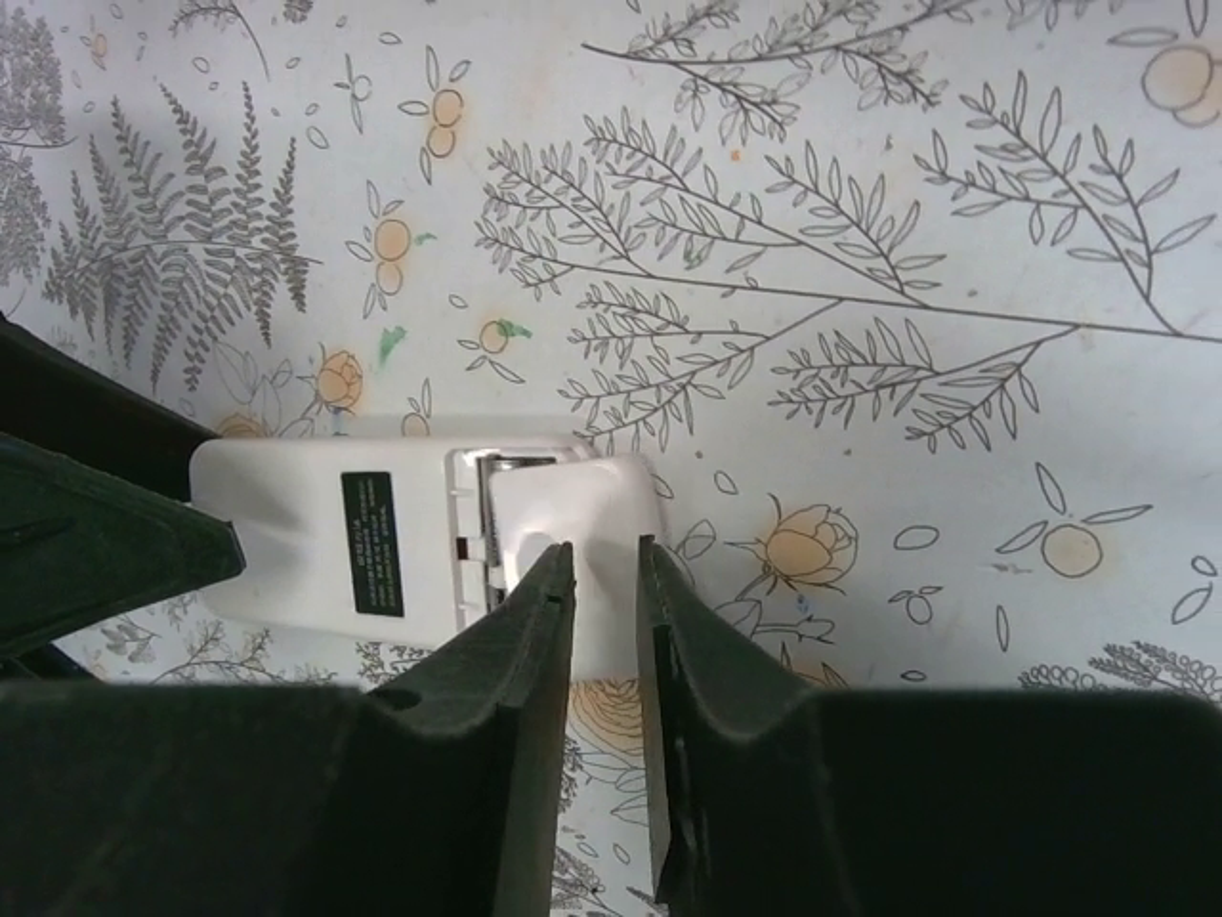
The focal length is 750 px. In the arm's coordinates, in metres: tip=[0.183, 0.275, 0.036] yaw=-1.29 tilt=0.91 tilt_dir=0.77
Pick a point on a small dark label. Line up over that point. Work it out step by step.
Small dark label: pixel (367, 491)
Where the gripper would land: (659, 542)
Error right in the picture ~ -0.072 m
Error up in the picture ~ 0.009 m
Picture right, in the arm's axes = (cos(yaw), sin(yaw)) = (cos(-1.29), sin(-1.29)) = (0.277, -0.961)
Picture up, in the arm's axes = (-sin(yaw), cos(yaw)) = (0.961, 0.277)
Move = error right * picture right + error up * picture up = -0.072 * (0.277, -0.961) + 0.009 * (0.961, 0.277) = (-0.011, 0.072) m
New position = tip + move = (0.183, 0.275) + (-0.011, 0.072) = (0.172, 0.347) m
Distance to move = sqrt((-0.011)**2 + 0.072**2) = 0.073 m
Lined up before moving (within 0.02 m)? 0.073 >= 0.02, so no
